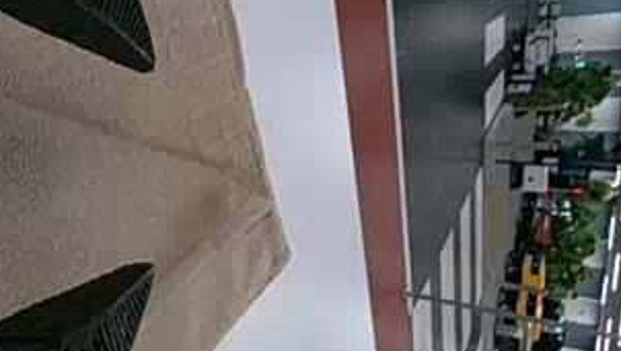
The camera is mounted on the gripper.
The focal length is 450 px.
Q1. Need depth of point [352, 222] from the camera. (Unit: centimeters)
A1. about 59.2 cm

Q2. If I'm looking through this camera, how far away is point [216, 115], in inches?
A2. about 13.7 in

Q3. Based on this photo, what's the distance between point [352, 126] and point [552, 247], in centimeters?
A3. about 936.2 cm

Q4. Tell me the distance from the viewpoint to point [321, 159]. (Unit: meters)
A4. about 0.514 m

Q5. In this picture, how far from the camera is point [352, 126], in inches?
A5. about 98.0 in

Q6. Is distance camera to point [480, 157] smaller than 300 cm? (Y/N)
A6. N

